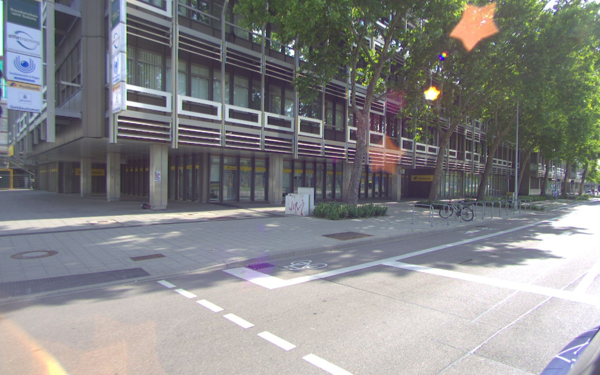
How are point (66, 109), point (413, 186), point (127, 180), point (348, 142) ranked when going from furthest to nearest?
1. point (413, 186)
2. point (127, 180)
3. point (348, 142)
4. point (66, 109)

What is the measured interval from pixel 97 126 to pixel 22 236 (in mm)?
6333

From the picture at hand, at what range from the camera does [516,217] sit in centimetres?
1920

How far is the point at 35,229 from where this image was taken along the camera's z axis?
978cm

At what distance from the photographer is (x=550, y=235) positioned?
11609 mm

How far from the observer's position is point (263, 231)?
10477mm

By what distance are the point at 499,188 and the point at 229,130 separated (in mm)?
48694

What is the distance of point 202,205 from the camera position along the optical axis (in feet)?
59.9

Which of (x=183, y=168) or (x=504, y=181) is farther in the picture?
(x=504, y=181)

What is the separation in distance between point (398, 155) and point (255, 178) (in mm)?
12515

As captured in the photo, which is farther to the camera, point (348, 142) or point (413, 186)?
point (413, 186)

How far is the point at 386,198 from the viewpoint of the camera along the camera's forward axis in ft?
104

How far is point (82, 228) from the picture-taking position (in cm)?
1027

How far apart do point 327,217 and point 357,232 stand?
4306 mm

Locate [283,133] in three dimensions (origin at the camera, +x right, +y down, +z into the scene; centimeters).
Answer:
(-95, -302, 1947)

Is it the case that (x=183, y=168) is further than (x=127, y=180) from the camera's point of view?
No

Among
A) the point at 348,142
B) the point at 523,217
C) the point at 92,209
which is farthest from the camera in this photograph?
the point at 348,142

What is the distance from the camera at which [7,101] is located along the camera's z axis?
12260 millimetres

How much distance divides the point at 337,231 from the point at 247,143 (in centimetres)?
989

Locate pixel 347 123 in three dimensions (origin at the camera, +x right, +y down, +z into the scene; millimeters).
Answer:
(3608, -4746, 25894)

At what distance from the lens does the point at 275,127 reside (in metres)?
19.1

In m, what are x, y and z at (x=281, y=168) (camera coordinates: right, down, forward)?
(-1.35, -1.35, 25.05)

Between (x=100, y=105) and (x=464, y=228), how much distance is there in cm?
1557
